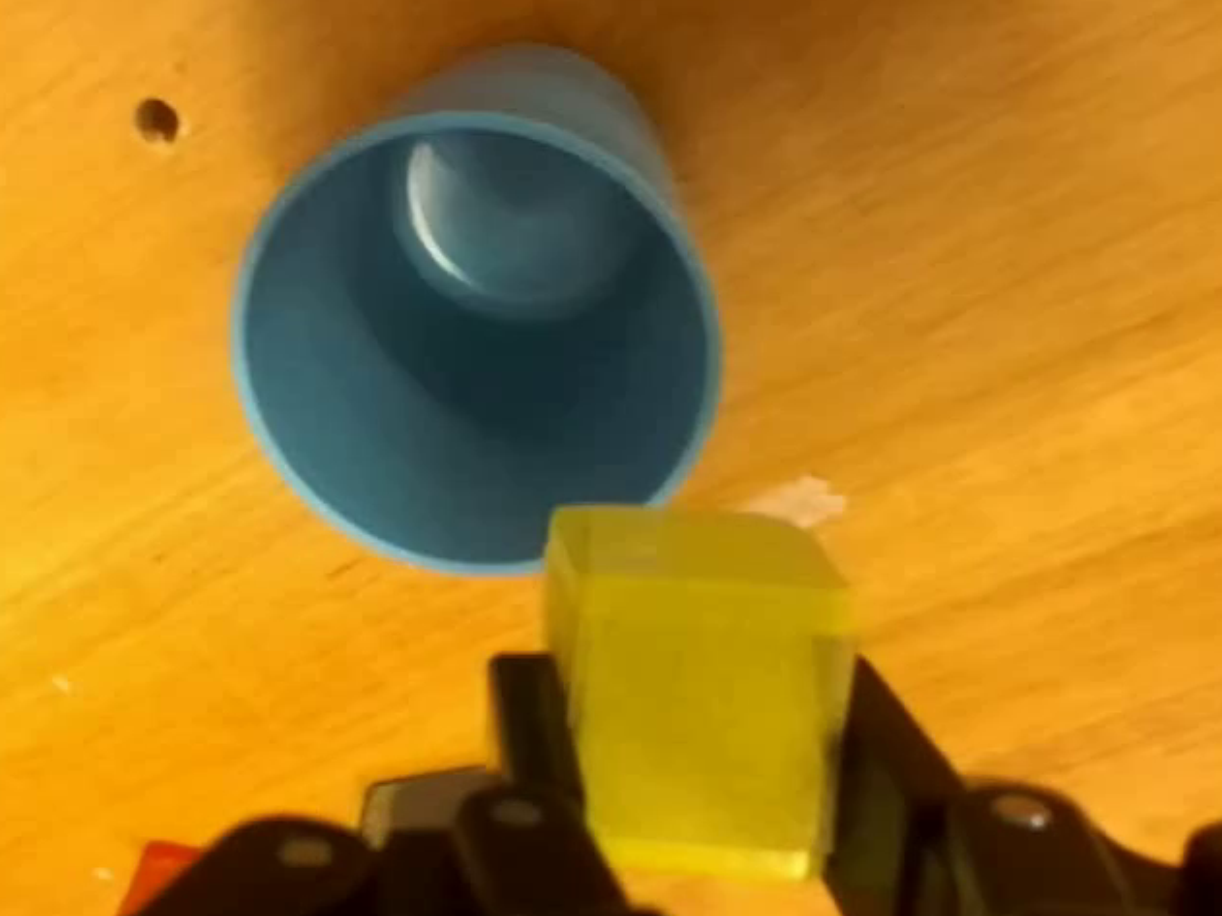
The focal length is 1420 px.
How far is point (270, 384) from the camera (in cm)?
23.8
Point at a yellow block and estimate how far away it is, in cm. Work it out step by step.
Pixel: (702, 713)
Edge pixels: (562, 682), (849, 702)
Span in the image = √((849 − 562)² + (702 − 682)²) = 288 px
Real span ≈ 3.1 cm
Distance = focal length × real span ÷ span in the image = 1420 × 3.1 ÷ 288 = 15.3 cm
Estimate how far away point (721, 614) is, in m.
0.151
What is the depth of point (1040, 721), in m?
0.344
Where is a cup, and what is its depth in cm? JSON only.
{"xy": [459, 425], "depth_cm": 27.3}
